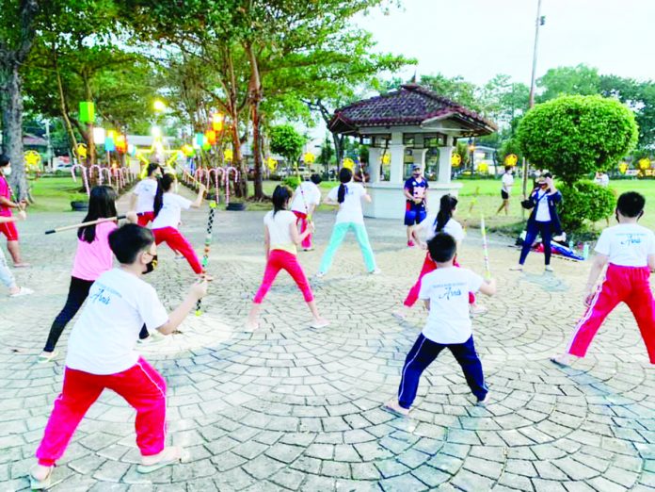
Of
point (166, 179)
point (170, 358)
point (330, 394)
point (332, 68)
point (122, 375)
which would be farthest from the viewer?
point (332, 68)

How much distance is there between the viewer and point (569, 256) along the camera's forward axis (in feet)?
32.3

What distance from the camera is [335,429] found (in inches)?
128

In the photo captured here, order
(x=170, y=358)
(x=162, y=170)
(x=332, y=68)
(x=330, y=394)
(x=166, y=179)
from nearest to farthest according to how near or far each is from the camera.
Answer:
(x=330, y=394), (x=170, y=358), (x=166, y=179), (x=162, y=170), (x=332, y=68)

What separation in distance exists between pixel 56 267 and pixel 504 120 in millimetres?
77095

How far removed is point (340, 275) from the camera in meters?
7.98

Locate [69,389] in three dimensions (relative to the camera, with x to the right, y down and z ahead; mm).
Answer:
(-1503, 835, 2541)

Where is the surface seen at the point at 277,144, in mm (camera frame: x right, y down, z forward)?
(-3350, -6731, 29062)

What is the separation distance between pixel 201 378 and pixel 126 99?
3562 centimetres

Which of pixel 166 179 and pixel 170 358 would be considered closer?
pixel 170 358

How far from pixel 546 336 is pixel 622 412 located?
1.70 metres

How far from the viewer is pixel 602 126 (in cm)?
1089

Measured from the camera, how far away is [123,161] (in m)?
42.5

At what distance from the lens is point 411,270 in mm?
8477

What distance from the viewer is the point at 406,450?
302 centimetres

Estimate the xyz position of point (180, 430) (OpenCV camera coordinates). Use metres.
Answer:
(-1.09, 1.36, 3.24)

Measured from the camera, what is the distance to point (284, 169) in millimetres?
60875

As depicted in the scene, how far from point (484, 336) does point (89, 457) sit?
13.4 ft

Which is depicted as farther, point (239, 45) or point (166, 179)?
point (239, 45)

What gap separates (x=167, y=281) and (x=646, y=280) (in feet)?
21.8

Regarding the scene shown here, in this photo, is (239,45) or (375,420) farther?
(239,45)

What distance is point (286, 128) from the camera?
29.2 metres

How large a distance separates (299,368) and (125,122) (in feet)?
146
